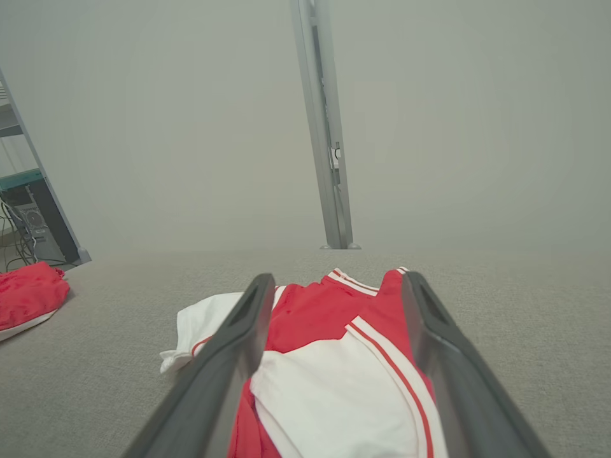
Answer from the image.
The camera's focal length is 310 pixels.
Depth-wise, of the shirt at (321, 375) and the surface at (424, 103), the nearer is the shirt at (321, 375).
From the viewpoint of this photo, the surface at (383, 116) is 670 millimetres away.
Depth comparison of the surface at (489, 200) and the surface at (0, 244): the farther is the surface at (0, 244).
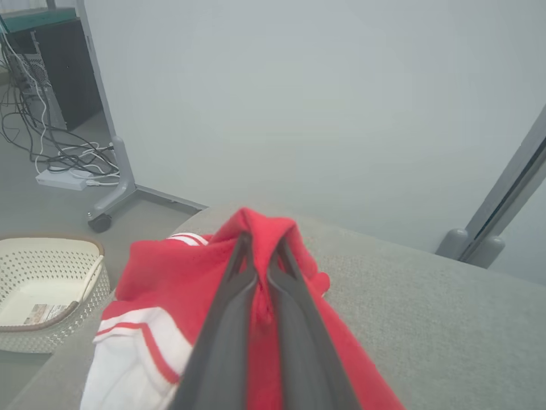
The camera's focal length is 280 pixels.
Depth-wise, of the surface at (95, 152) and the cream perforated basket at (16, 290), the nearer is the cream perforated basket at (16, 290).
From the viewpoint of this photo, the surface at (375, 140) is 552 millimetres away.
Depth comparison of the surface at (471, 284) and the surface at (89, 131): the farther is the surface at (89, 131).
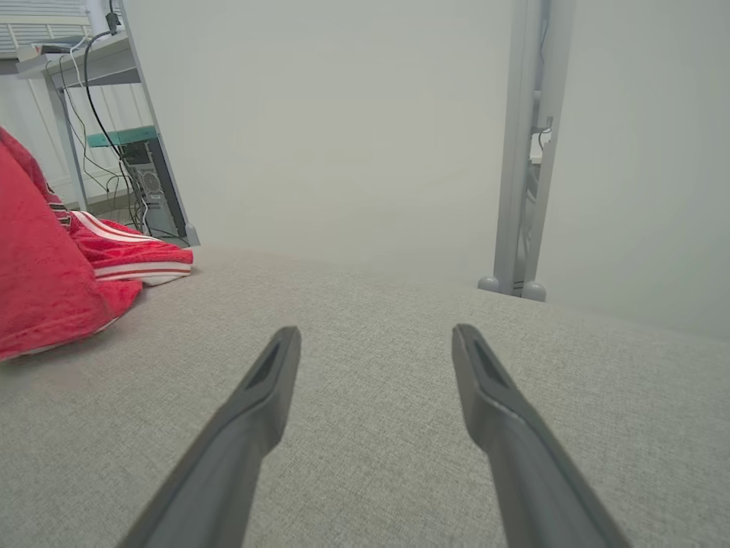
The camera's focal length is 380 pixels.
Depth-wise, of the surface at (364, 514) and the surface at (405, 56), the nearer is the surface at (364, 514).
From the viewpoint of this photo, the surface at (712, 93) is 421 millimetres away.
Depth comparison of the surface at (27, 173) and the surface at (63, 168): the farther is the surface at (63, 168).
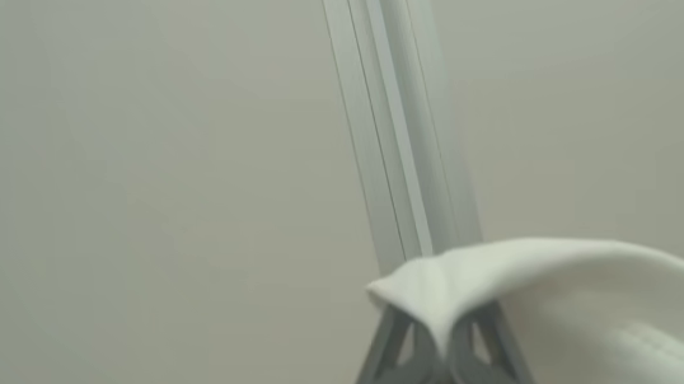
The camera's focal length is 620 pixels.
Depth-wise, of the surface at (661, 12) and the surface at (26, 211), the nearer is the surface at (26, 211).
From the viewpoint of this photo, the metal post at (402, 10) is 434 millimetres away.
